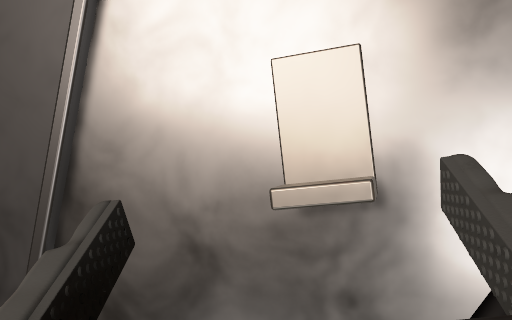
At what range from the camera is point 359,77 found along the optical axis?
0.265m

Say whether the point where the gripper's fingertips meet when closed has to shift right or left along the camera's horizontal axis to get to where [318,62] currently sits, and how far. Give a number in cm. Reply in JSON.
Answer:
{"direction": "right", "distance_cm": 2.9}

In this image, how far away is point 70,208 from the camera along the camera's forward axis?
0.325 meters

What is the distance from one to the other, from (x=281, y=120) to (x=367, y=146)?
53 mm

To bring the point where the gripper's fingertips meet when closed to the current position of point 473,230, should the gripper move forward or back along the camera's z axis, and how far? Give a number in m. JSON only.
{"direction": "back", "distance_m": 0.036}

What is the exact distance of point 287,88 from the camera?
27.7cm

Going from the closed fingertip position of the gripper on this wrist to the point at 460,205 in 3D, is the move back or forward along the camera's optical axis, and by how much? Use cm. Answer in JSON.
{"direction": "back", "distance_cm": 2.6}

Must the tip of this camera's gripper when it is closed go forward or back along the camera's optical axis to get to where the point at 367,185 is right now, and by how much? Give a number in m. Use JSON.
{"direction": "forward", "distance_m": 0.065}

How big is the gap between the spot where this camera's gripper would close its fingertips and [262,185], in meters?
0.121

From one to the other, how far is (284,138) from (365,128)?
48 millimetres

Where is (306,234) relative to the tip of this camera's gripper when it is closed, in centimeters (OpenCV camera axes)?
(2.3, 3.0, 11.4)

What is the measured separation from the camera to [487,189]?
5.06 inches

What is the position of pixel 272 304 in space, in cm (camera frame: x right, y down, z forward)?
(1.0, 8.9, 28.5)

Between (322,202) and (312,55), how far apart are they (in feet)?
0.298

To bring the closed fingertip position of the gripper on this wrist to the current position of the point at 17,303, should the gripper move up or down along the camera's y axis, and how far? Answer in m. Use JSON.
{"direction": "down", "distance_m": 0.021}

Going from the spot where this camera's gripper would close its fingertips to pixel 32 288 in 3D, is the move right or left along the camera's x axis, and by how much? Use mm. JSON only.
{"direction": "left", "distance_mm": 67}

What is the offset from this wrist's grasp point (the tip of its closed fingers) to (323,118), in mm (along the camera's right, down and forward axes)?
(32, -40, 107)

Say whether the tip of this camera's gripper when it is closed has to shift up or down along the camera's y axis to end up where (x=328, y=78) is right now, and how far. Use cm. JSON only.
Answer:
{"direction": "up", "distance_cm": 6.3}

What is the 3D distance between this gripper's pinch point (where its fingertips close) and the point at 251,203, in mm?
125

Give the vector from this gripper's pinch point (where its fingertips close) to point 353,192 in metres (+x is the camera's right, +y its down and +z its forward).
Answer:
(0.041, 0.001, 0.067)
